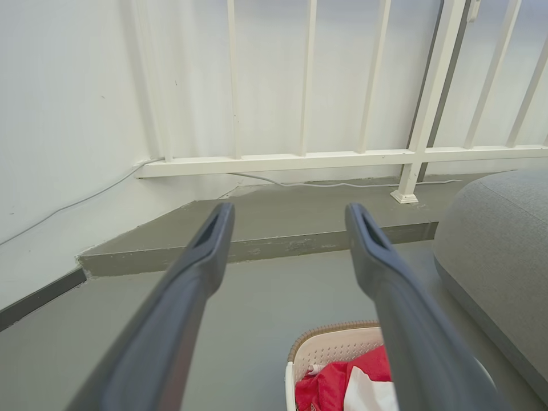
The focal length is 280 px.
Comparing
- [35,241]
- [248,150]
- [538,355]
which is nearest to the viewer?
[538,355]

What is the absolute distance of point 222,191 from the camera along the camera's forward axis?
1.01m

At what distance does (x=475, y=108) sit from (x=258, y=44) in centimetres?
76.2

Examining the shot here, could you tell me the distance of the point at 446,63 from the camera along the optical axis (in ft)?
2.43

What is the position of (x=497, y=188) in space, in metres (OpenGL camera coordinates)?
(0.443, 0.034, -0.533)

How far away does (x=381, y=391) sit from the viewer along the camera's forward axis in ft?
1.37

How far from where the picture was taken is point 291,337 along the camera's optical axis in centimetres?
60.0

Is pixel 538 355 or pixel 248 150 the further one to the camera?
pixel 248 150

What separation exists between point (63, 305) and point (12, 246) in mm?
182

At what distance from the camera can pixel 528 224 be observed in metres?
0.46

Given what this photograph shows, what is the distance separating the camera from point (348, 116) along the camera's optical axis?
0.86m

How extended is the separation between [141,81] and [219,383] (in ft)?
2.23

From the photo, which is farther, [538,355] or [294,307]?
[294,307]

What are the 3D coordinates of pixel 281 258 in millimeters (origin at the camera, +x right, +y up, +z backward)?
(22, -151, -801)

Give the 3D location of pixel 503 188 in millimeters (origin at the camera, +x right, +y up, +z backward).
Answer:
(449, 34, -524)

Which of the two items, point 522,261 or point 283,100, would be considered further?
point 283,100

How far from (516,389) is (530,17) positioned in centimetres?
98.9

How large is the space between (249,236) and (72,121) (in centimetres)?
48.8

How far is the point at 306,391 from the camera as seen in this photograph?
1.518ft

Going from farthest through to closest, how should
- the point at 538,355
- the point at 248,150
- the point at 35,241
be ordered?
1. the point at 248,150
2. the point at 35,241
3. the point at 538,355

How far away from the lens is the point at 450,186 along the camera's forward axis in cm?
106.3

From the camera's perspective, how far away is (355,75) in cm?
79.6

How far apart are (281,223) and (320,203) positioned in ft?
0.59
